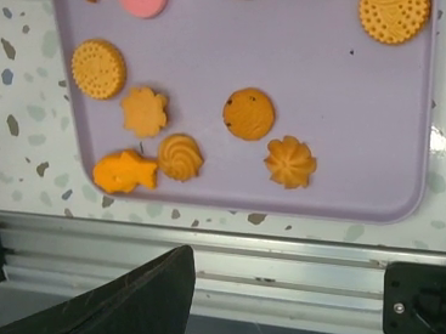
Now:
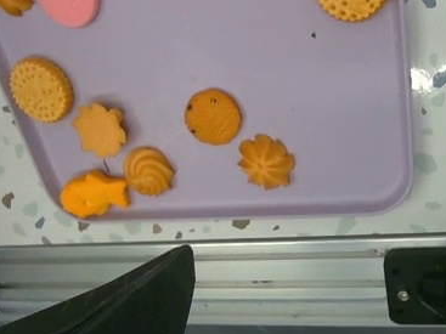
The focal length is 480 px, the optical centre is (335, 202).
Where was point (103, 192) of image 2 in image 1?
[134, 171]
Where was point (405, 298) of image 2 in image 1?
[400, 310]
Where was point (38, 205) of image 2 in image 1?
[69, 177]
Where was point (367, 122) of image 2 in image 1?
[388, 136]
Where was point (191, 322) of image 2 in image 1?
[192, 317]
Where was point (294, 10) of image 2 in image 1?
[338, 28]
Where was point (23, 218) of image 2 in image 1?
[52, 187]
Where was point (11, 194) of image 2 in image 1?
[46, 164]
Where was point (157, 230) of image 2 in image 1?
[175, 215]
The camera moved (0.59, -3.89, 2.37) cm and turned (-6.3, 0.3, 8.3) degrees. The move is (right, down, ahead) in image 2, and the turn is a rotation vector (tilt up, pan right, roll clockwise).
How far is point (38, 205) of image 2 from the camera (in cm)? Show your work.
Same point in image 1: (69, 177)
Lens distortion: small
Without the rotation = (69, 177) rotated by (6.3, -0.3, -8.3) degrees = (59, 163)
Parallax in y = 163 − 205 = -42 px
Pixels from centre = 163 − 202 = -39 px
Depth = (focal length × move down − pixels from centre × move ahead) ÷ parallax = (480 × (-3.89) − (-39) × 2.37) ÷ (-42) = (-1867.2 − (-92.43)) ÷ (-42) = -1774.77 ÷ (-42) = 42.3 cm
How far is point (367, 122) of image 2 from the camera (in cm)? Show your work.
Same point in image 1: (388, 136)
Lens distortion: small
Without the rotation = (388, 136) rotated by (6.3, -0.3, -8.3) degrees = (372, 74)
Parallax in y = 74 − 122 = -48 px
Pixels from centre = 74 − 202 = -128 px
Depth = (focal length × move down − pixels from centre × move ahead) ÷ parallax = (480 × (-3.89) − (-128) × 2.37) ÷ (-48) = (-1867.2 − (-303.36)) ÷ (-48) = -1563.84 ÷ (-48) = 32.6 cm
